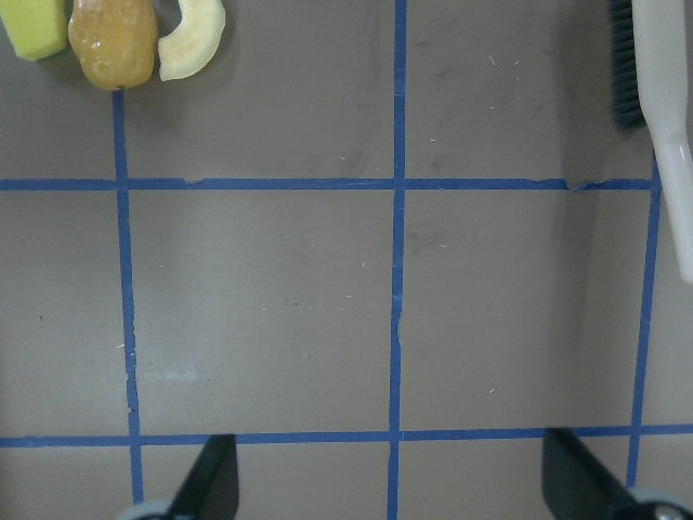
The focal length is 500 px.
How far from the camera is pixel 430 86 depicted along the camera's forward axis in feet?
1.433

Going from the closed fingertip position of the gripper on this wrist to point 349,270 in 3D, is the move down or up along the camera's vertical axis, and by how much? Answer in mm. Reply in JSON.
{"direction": "up", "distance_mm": 50}

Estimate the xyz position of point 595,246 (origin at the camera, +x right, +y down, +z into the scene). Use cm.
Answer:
(22.8, -1.4, 46.3)

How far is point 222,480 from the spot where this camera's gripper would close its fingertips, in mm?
54

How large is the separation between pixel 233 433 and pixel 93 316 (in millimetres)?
167

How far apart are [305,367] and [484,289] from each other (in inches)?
7.12

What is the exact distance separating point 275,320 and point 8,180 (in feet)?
0.857

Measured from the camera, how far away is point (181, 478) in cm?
48.0

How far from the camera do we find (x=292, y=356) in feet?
1.531

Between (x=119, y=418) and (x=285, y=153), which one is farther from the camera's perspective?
(x=119, y=418)

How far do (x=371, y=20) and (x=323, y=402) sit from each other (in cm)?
34.4

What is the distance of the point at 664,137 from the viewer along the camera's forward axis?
39.3cm

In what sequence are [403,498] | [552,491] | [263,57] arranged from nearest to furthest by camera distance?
[552,491], [263,57], [403,498]

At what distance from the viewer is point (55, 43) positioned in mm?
403

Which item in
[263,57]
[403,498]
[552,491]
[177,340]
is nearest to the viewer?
[552,491]

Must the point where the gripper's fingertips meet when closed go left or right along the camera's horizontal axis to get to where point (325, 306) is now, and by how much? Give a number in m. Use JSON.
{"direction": "left", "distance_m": 0.033}

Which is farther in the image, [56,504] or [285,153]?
[56,504]

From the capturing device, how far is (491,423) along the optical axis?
0.484m

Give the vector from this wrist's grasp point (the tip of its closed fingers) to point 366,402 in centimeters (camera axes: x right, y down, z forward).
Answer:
(0.5, 7.5, 31.6)

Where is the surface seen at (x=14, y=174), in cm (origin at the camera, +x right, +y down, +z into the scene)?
(-28.9, -7.5, 43.3)

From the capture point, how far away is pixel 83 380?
1.515ft

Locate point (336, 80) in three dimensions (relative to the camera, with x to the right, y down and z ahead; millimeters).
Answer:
(-10, -156, 433)

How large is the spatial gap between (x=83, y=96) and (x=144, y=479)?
1.160 ft

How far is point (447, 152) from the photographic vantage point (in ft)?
1.462

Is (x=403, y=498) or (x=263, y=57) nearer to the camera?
(x=263, y=57)

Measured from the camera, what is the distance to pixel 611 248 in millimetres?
464

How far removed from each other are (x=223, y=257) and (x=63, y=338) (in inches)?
6.47
